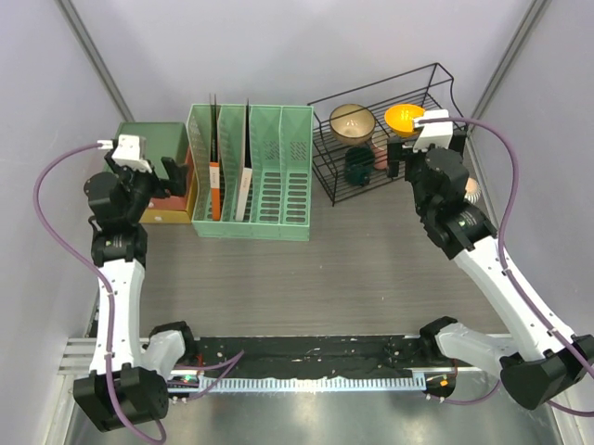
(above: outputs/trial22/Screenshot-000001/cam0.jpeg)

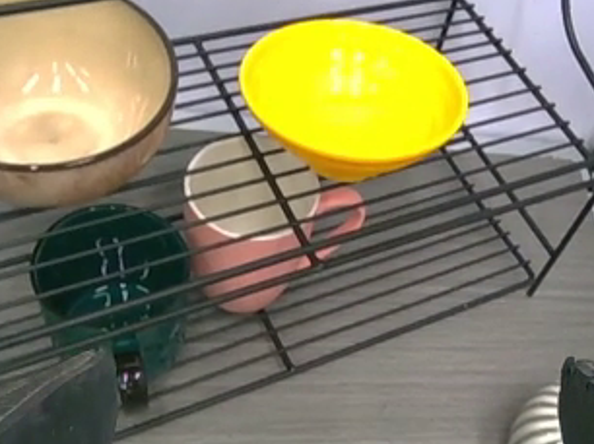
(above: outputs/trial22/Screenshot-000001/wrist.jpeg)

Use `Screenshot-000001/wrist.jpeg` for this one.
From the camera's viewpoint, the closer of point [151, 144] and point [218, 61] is point [151, 144].
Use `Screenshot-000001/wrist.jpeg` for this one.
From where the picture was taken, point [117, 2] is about 16.1 in away.
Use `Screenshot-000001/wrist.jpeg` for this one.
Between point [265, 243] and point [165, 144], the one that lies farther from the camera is point [165, 144].
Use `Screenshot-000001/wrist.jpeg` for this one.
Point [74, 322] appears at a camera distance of 16.6 in.
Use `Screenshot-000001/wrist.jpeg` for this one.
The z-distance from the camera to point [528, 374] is 21.5 in.
